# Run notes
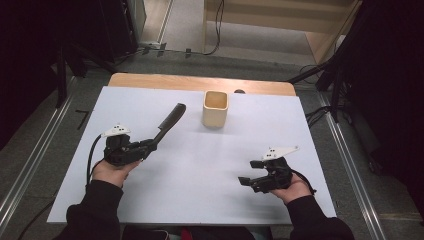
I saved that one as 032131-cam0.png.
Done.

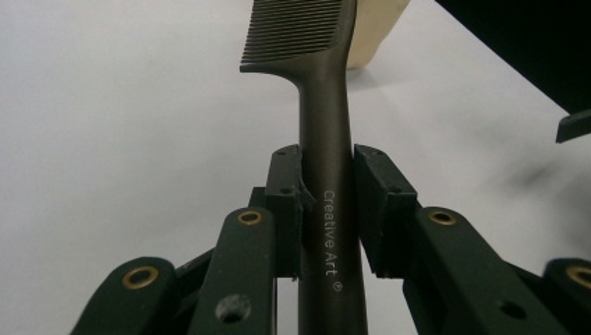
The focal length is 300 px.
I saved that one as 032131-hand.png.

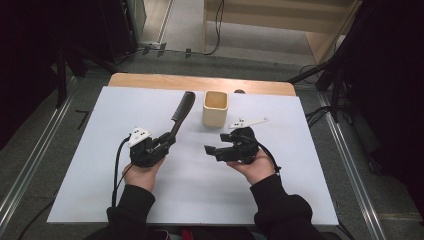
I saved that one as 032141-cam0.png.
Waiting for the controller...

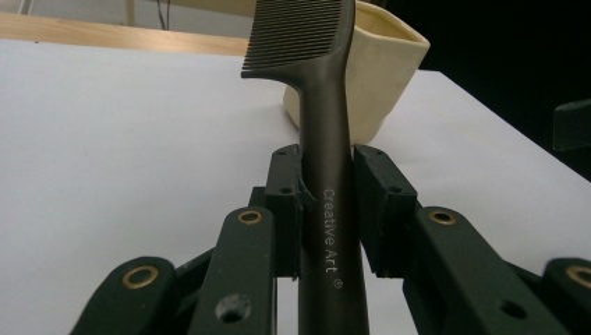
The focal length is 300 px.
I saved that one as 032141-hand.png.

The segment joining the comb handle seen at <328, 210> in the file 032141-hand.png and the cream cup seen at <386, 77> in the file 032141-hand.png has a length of 18 cm.
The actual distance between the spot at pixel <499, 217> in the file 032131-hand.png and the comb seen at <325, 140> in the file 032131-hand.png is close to 26 cm.
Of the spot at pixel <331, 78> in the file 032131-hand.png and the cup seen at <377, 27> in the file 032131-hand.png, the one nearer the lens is the spot at pixel <331, 78> in the file 032131-hand.png.
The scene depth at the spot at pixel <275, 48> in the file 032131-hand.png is 12 cm.
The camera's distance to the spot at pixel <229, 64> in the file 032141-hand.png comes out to 35 cm.
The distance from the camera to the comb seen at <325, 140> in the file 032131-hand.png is 9 cm.
